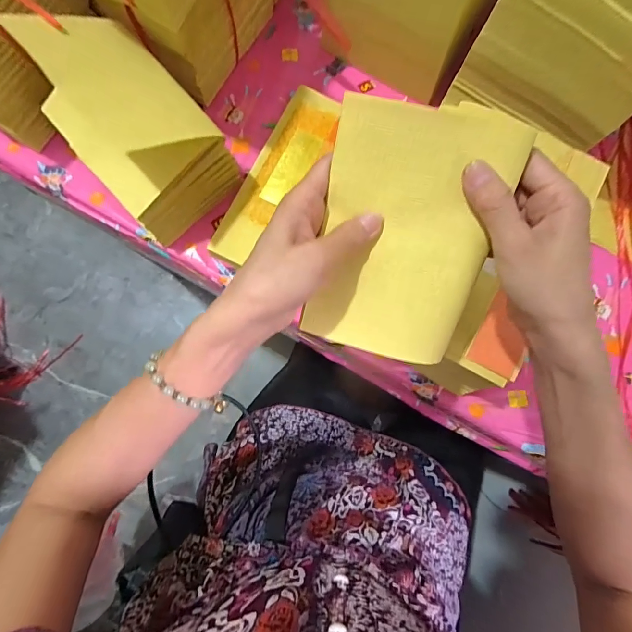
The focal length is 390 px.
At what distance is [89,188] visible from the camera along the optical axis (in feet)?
1.49

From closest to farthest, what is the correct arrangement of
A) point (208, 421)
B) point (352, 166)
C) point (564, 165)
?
point (352, 166) → point (564, 165) → point (208, 421)

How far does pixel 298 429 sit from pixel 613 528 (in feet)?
1.23

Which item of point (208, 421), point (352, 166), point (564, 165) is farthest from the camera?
point (208, 421)

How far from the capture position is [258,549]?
37.3 centimetres

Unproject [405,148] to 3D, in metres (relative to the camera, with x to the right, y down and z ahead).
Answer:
(0.057, -0.107, 0.245)

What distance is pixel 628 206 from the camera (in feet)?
1.50

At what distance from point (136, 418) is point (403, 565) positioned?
33.3 centimetres

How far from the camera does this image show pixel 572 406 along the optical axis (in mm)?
255

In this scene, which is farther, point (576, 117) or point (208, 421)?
point (208, 421)

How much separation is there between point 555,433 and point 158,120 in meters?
0.45

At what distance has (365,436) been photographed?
1.925 feet

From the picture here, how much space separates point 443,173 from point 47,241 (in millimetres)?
1330

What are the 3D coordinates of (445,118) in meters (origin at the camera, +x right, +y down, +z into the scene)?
(0.079, -0.120, 0.233)

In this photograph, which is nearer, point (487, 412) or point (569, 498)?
point (569, 498)

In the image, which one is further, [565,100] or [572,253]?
[565,100]

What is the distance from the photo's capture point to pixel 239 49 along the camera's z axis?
47.5cm

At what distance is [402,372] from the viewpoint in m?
0.43

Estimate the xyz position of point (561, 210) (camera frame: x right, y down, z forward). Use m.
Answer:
(0.147, -0.064, 0.230)

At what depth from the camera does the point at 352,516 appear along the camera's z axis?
18.12 inches

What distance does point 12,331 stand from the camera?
1156 millimetres

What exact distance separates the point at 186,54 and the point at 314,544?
50.5 centimetres

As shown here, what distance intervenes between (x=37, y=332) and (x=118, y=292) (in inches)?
10.19
